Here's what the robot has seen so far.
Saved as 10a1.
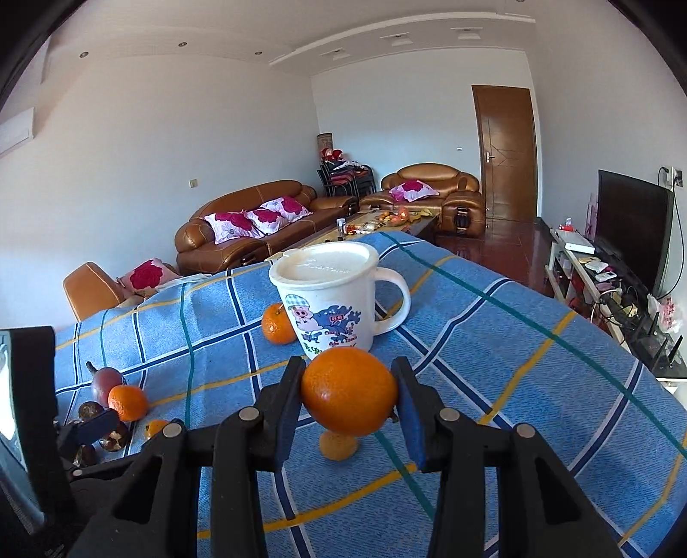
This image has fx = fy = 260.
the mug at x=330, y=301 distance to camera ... 0.21 metres
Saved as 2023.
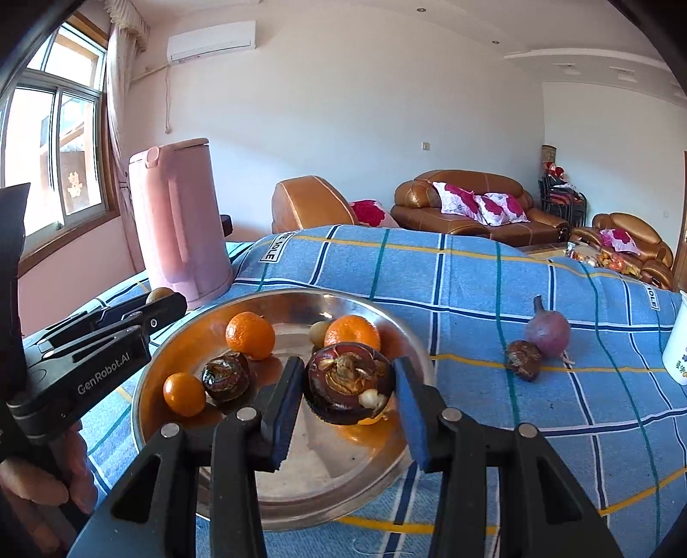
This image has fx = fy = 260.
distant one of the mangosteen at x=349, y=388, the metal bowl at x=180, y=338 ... the metal bowl
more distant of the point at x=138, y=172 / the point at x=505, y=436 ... the point at x=138, y=172
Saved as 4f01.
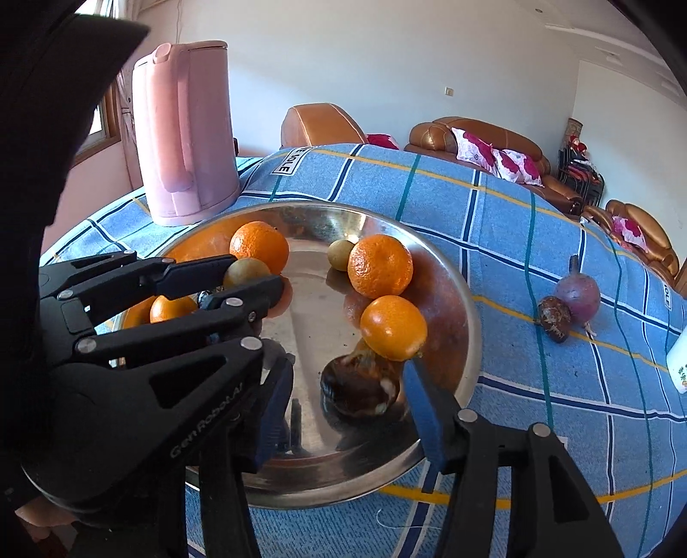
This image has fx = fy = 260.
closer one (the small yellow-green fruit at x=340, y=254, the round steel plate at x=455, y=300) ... the round steel plate
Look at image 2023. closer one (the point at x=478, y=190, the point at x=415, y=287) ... the point at x=415, y=287
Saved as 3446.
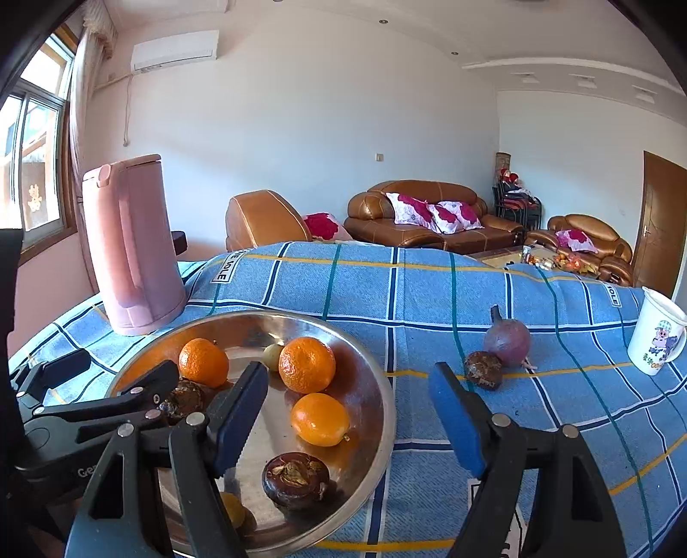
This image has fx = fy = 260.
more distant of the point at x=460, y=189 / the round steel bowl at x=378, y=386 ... the point at x=460, y=189
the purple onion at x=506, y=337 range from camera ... 0.22 metres
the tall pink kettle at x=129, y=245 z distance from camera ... 0.23 metres
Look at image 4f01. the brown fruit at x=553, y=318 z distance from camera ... 0.16 metres
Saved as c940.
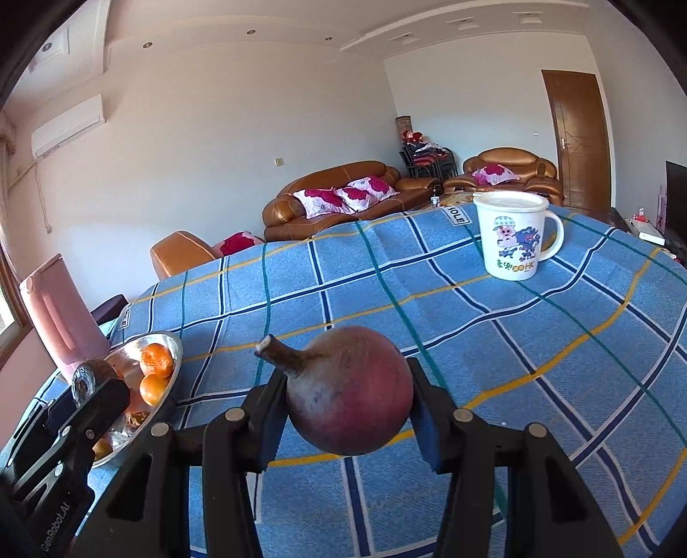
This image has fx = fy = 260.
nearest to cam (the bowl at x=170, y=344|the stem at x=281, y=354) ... the stem
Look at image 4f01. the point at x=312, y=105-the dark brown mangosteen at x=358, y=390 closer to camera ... the dark brown mangosteen at x=358, y=390
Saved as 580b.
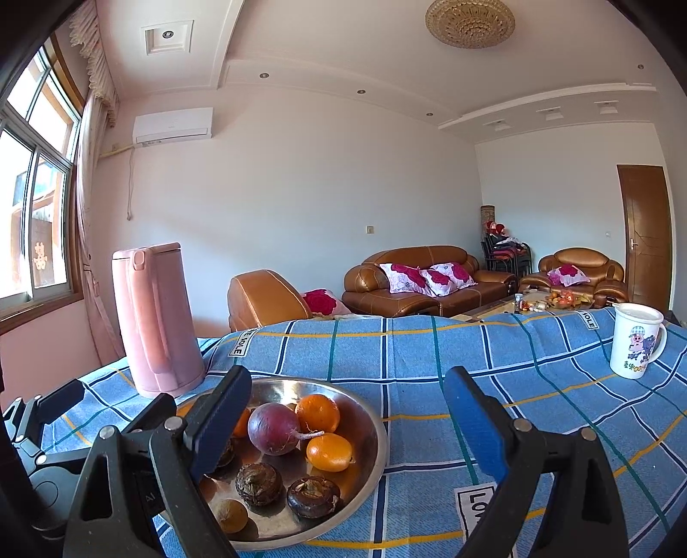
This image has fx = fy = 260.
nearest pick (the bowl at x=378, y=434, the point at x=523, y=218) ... the bowl at x=378, y=434
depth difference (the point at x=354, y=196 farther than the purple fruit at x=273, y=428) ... 2.62 metres
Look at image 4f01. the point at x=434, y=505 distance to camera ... 0.09 metres
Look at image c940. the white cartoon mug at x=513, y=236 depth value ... 0.25 metres
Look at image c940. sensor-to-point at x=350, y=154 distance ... 3.24 metres
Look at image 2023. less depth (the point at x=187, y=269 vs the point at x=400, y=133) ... the point at x=187, y=269
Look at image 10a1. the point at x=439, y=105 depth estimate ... 2.96 metres
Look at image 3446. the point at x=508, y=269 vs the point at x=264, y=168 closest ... the point at x=508, y=269
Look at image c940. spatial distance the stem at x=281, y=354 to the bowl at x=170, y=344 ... 0.28 metres
